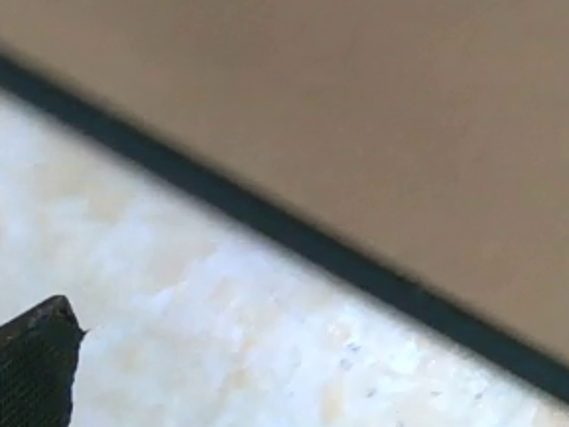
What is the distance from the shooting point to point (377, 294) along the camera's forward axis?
332 millimetres

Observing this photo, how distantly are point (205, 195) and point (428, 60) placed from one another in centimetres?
10.5

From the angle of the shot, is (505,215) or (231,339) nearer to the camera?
(505,215)

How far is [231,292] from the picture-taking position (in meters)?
0.337

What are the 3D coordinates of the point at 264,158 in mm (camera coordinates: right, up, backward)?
(-7, 21, -320)

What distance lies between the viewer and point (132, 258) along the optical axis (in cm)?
33.6

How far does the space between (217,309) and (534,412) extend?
0.438ft

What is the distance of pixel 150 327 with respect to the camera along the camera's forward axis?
33.8cm

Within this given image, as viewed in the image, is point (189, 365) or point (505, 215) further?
point (189, 365)

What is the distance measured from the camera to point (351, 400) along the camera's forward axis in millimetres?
338

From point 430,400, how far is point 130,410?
4.68 inches

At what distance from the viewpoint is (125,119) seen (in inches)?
12.97

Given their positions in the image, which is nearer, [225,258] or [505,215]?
[505,215]

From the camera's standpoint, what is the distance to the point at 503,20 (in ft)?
0.854

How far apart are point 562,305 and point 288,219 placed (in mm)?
109

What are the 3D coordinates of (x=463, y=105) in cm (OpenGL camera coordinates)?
(6.0, 3.6, -28.1)

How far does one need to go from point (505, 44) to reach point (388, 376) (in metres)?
0.142

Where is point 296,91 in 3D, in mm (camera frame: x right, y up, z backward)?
(4, 43, -300)

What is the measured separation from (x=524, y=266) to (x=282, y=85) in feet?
0.362

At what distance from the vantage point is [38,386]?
13.0cm

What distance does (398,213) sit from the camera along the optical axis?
31.5 cm
